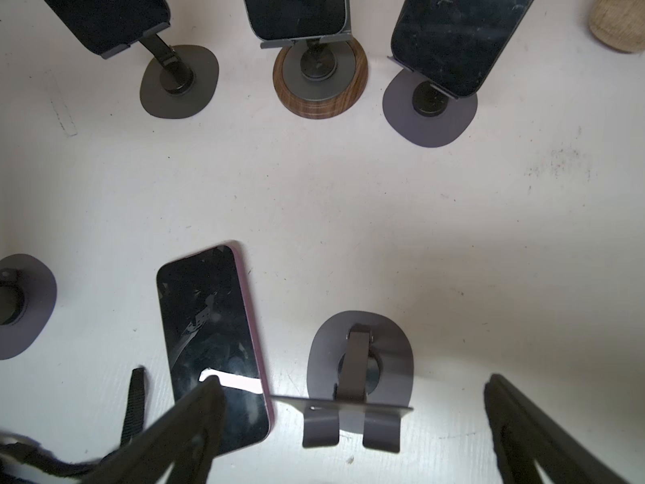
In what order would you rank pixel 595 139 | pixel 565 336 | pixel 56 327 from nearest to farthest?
pixel 565 336, pixel 595 139, pixel 56 327

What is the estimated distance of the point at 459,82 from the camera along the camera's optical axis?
177 mm

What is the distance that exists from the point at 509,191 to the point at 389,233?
4.35 inches

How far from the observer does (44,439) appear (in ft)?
0.824

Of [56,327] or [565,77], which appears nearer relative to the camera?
[565,77]

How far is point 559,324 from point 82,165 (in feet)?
1.525

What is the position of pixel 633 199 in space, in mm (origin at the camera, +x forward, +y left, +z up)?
(200, -263, 34)

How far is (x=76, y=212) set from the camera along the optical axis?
11.64 inches

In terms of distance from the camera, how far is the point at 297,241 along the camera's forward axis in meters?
0.247

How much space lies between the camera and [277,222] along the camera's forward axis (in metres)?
0.254

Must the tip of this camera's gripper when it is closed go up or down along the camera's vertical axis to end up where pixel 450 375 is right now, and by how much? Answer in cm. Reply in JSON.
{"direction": "down", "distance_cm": 4.7}

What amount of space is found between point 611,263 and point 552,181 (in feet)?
0.251

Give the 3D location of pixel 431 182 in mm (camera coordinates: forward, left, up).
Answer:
(235, -100, 50)

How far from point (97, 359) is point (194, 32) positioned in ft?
1.065

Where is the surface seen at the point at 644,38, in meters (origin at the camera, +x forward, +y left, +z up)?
(0.199, -0.275, 0.162)

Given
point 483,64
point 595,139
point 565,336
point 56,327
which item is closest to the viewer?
point 483,64

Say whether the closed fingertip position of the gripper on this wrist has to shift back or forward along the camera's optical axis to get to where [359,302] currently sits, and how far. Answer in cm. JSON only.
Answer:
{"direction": "forward", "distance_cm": 13.0}

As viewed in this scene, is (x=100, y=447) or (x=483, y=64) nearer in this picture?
(x=483, y=64)

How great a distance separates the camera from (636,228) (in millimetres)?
195

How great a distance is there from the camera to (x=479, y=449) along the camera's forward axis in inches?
7.39

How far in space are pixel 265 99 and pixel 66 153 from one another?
0.709 feet

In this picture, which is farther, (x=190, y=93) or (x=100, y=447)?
(x=190, y=93)

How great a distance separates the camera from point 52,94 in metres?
0.337

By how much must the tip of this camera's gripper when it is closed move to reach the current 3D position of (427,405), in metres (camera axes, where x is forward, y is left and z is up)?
(0.105, -0.069, -0.066)

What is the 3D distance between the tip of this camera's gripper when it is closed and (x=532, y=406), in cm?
5.5

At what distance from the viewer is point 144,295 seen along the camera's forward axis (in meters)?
0.263

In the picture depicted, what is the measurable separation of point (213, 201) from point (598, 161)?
0.350m
